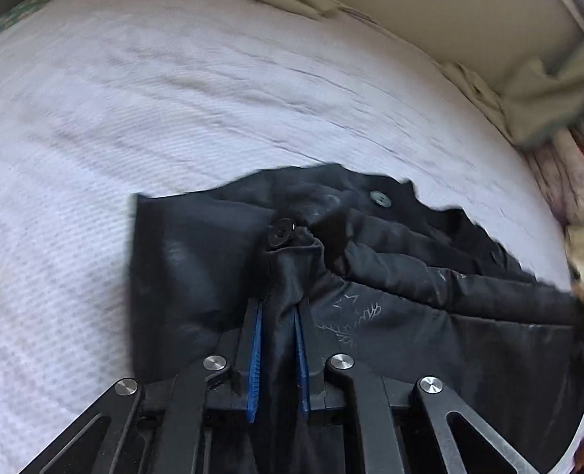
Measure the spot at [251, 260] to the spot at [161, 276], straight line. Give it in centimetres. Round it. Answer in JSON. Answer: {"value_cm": 5}
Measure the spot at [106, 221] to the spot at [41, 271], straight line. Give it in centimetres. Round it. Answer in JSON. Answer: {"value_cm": 7}
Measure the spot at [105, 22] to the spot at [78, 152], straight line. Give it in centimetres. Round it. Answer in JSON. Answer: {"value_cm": 30}
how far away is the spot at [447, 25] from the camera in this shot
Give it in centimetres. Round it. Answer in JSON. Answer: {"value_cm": 56}
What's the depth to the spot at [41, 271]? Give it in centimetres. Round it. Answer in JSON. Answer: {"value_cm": 15}
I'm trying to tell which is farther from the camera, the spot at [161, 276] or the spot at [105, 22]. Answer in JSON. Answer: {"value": "spot at [105, 22]"}
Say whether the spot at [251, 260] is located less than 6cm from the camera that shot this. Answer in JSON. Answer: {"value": false}
